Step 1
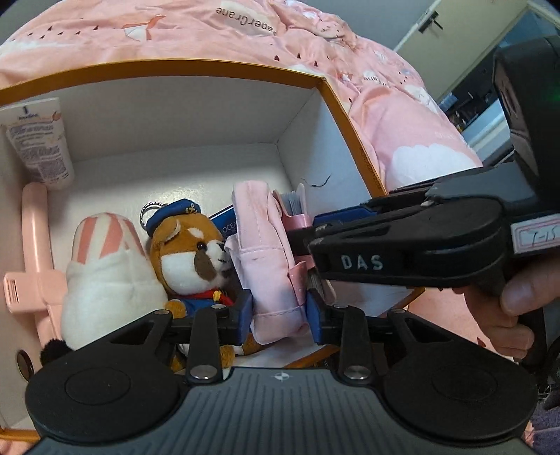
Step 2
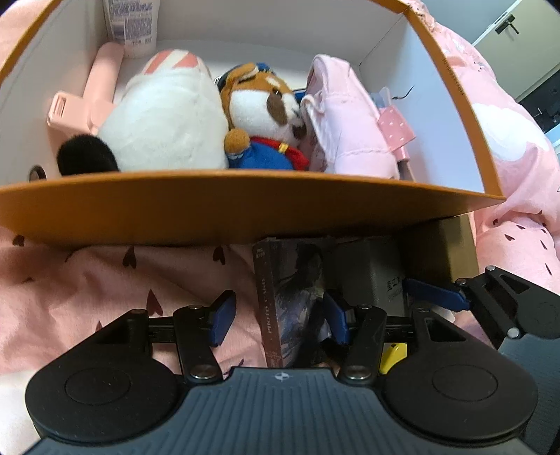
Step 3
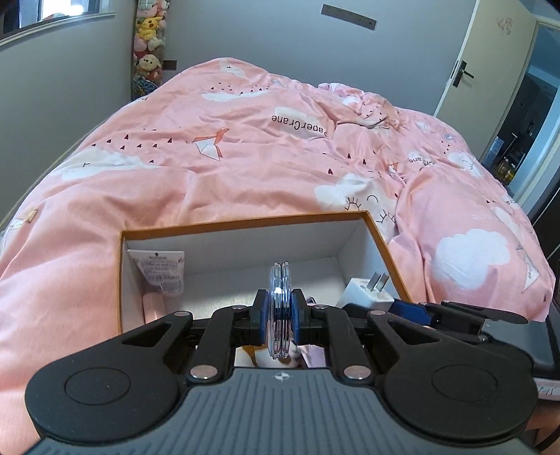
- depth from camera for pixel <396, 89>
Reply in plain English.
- The distance between the lens and pixel <396, 89> is 70.6 inches.
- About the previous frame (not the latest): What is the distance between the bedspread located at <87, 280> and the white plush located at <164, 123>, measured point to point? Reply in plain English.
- A straight line from the bedspread located at <87, 280> to the white plush located at <164, 123> would be 3.8 inches long.
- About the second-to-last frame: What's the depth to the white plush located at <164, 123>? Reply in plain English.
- In camera coordinates, the white plush located at <164, 123> has a depth of 4.1 inches.
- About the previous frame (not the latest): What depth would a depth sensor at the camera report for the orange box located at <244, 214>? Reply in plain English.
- The estimated depth of the orange box located at <244, 214> from the camera is 4.2 inches.
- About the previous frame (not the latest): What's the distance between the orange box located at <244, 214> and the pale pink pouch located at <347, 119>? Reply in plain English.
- A string stretched from the orange box located at <244, 214> to the pale pink pouch located at <347, 119> would measure 3.0 inches.
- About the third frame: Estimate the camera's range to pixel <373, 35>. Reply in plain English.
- The depth of pixel <373, 35> is 59.4 inches.
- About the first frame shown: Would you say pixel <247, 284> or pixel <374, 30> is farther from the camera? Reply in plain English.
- Out of pixel <247, 284> and pixel <374, 30>, the one further from the camera is pixel <374, 30>.
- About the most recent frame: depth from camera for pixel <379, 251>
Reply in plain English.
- Pixel <379, 251> sits 12.2 inches from the camera.
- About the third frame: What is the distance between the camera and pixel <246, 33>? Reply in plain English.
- The range from the camera to pixel <246, 33> is 62.1 inches.
